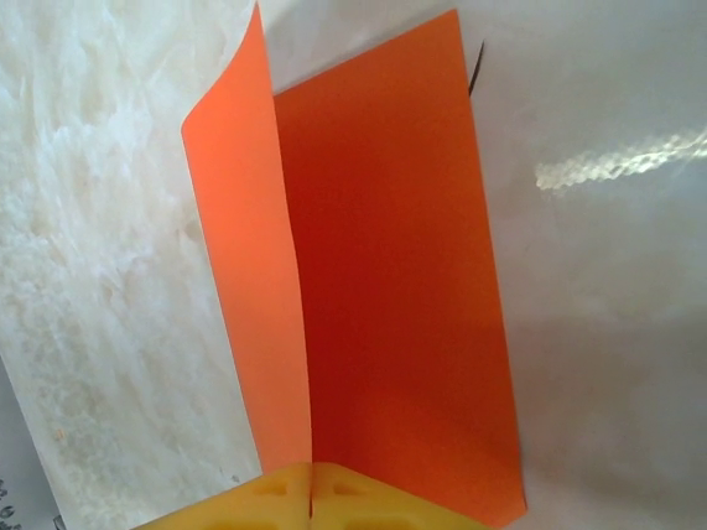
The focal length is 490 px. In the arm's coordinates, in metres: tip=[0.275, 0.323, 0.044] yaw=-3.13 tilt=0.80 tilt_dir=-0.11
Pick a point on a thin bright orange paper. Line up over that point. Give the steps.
Thin bright orange paper: at (389, 341)
Going straight down, the gripper lands at: (395, 429)
Offset right in the picture ≈ -0.004 m
Offset up in the picture ≈ 0.020 m
Picture right, in the arm's axes = (cos(yaw), sin(yaw)) = (cos(-3.13), sin(-3.13)) = (-1.000, -0.012)
Picture up, in the arm's axes = (-sin(yaw), cos(yaw)) = (0.012, -1.000)
Move = offset right × picture right + offset up × picture up = -0.004 × (-1.000, -0.012) + 0.020 × (0.012, -1.000) = (0.004, -0.020) m
New position = tip + move = (0.275, 0.323) + (0.004, -0.020) = (0.279, 0.303) m
Length of the move = √(0.004² + (-0.020)²) = 0.02040 m
Lined up to begin with (within 0.02 m)? 0.02040 ≥ 0.02, so no
